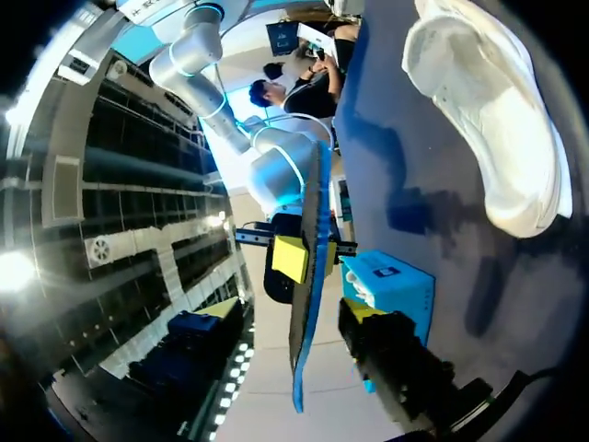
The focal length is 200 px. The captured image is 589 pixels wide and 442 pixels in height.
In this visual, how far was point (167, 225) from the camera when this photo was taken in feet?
14.88

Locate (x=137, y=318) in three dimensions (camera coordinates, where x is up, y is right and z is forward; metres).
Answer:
(-2.119, -3.551, 3.015)

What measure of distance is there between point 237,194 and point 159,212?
3.47 m

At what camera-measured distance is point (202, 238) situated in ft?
19.16

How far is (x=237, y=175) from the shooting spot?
202.7cm

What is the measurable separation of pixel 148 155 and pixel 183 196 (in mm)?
1751

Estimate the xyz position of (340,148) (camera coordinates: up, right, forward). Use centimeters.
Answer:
(39.6, 24.9, 92.6)

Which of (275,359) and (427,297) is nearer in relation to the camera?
(427,297)

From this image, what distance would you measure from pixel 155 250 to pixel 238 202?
338.7 centimetres

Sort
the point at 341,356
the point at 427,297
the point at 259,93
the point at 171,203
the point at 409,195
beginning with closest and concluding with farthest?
the point at 427,297 < the point at 409,195 < the point at 259,93 < the point at 341,356 < the point at 171,203

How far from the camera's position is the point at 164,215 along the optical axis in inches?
175.74

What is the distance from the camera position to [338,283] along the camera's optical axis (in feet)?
8.85

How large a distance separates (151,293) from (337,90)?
17.095ft

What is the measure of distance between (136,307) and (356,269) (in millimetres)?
4876

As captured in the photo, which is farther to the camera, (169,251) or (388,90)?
(169,251)

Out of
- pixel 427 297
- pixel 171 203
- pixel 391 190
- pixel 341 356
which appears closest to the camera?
pixel 427 297

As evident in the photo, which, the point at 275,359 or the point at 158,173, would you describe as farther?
the point at 158,173

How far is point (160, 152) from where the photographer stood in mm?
4299

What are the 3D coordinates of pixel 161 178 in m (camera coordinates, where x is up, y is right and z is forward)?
(1.311, -3.616, 4.382)

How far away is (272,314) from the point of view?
8.315 ft

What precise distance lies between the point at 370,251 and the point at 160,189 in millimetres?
5458

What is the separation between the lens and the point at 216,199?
22.232 feet

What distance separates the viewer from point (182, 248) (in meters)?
5.01
